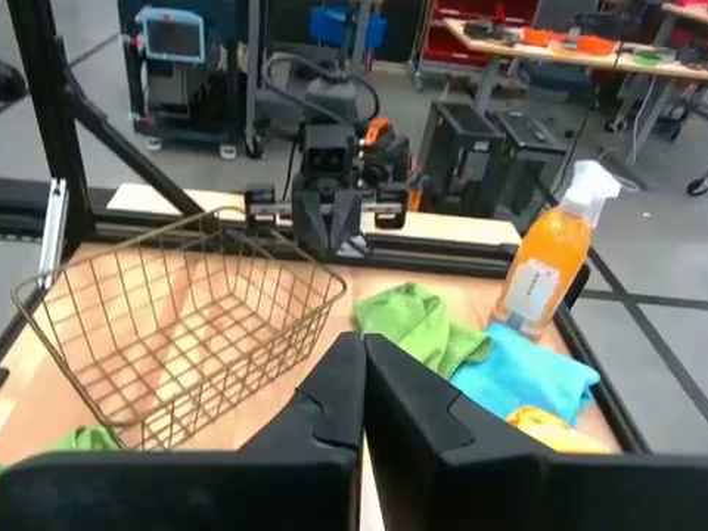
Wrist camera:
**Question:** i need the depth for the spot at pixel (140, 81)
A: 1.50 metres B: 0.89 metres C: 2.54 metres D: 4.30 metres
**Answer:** C: 2.54 metres

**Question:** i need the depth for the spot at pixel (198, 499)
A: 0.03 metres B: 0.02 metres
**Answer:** A: 0.03 metres

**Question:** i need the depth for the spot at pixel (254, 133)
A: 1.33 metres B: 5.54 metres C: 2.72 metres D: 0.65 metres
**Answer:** C: 2.72 metres

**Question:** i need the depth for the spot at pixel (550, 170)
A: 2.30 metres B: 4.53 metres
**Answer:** A: 2.30 metres

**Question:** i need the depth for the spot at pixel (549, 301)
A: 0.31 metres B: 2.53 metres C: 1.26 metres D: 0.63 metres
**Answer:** D: 0.63 metres

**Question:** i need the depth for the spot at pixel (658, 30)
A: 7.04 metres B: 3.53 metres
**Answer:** B: 3.53 metres

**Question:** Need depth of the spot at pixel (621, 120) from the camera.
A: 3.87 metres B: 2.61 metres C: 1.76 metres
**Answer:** A: 3.87 metres

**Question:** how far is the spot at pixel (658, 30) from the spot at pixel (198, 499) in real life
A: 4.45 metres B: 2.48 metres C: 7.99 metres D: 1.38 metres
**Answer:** A: 4.45 metres

